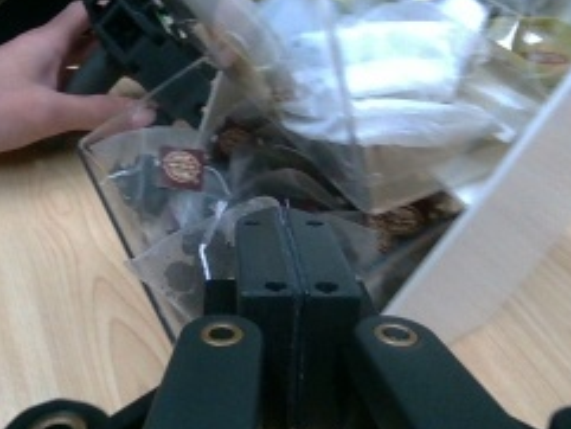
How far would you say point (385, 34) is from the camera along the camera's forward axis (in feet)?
0.46

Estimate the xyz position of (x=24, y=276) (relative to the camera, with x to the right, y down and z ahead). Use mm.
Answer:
(-138, 33, 258)

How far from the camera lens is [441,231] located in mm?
170

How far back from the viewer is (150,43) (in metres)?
0.28

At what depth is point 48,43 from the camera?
295 millimetres

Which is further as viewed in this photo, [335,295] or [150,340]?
[150,340]

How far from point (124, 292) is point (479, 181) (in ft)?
0.60

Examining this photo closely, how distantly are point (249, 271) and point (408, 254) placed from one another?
0.10m

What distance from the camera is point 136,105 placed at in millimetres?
302

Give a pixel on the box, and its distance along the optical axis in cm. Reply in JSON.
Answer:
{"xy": [555, 148], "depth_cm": 16.0}

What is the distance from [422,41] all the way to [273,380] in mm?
99

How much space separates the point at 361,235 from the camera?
0.544 ft

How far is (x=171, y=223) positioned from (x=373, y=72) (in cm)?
12.0

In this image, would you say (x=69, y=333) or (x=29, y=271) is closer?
(x=69, y=333)

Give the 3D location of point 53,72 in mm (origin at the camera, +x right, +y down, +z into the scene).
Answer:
(-139, -86, 298)

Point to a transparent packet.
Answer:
(200, 257)

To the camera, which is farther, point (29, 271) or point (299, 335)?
point (29, 271)

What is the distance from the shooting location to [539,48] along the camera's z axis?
158 mm

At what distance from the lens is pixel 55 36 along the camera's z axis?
0.30 meters
